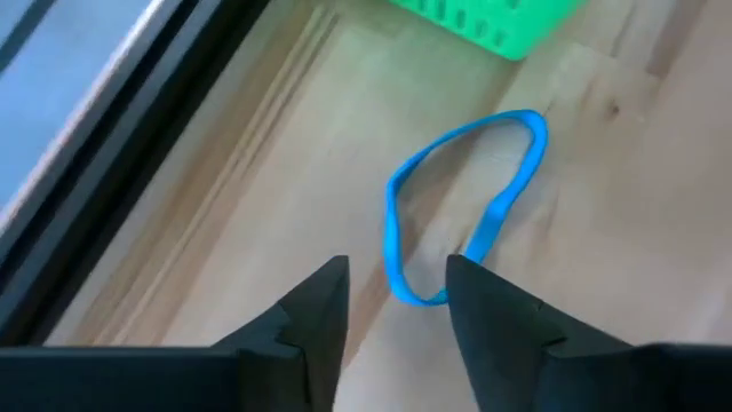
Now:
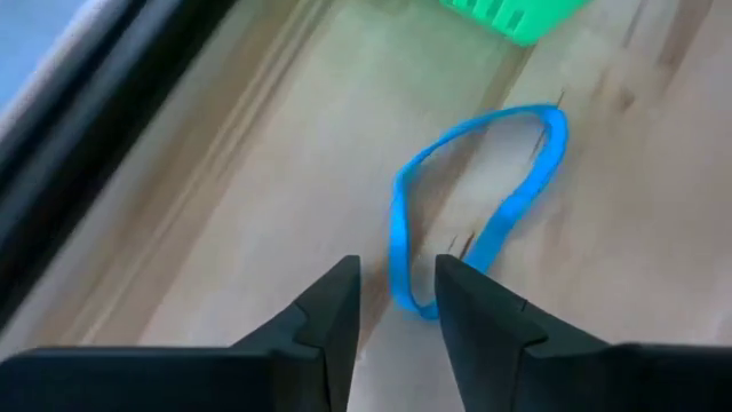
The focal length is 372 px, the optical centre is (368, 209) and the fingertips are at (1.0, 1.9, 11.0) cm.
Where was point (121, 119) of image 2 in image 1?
[155, 136]
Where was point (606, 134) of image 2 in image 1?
[593, 140]
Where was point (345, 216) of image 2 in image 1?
[347, 218]
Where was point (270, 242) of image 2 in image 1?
[280, 242]
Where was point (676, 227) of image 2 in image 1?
[664, 224]
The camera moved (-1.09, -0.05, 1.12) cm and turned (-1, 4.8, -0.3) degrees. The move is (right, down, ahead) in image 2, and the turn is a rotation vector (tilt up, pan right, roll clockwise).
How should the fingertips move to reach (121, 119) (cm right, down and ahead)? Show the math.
In image 1: (155, 136)
Lens distortion: small
With the camera's turn undone = (155, 136) rotated by (1, -4.8, 0.3) degrees = (111, 124)
Disparity in x = 111 − 121 = -10 px
Pixels from centre = 111 − 368 = -257 px
Depth = (focal length × move right − pixels from centre × move ahead) ÷ disparity = (372 × (-1.09) − (-257) × 1.12) ÷ (-10) = (-405.48 − (-287.84)) ÷ (-10) = -117.64 ÷ (-10) = 11.8 cm
Right of the camera = (x − centre x) × depth ÷ focal length = (121 − 368) × 11.8 ÷ 372 = -7.8 cm
Down from the camera = (y − centre y) × depth ÷ focal length = (119 − 209) × 11.8 ÷ 372 = -2.9 cm
Offset = (right, down, depth) − fingertips = (-7.8, -2.9, 11.8) − (1.0, 1.9, 11.0) = (-8.8, -4.8, 0.8) cm
Would closing now pinch that exact spot? no
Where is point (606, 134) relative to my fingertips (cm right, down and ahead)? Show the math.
In image 1: (593, 140)
Lens distortion: small
With the camera's turn undone = (593, 140) rotated by (1, -4.8, 0.3) degrees = (553, 138)
Disparity in x = 553 − 606 = -53 px
Pixels from centre = 553 − 368 = 185 px
Depth = (focal length × move right − pixels from centre × move ahead) ÷ disparity = (372 × (-1.09) − 185 × 1.12) ÷ (-53) = (-405.48 − 207.2) ÷ (-53) = -612.68 ÷ (-53) = 11.6 cm
Right of the camera = (x − centre x) × depth ÷ focal length = (606 − 368) × 11.6 ÷ 372 = 7.4 cm
Down from the camera = (y − centre y) × depth ÷ focal length = (134 − 209) × 11.6 ÷ 372 = -2.3 cm
Offset = (right, down, depth) − fingertips = (7.4, -2.3, 11.6) − (1.0, 1.9, 11.0) = (6.4, -4.2, 0.6) cm
Would closing now pinch that exact spot? no
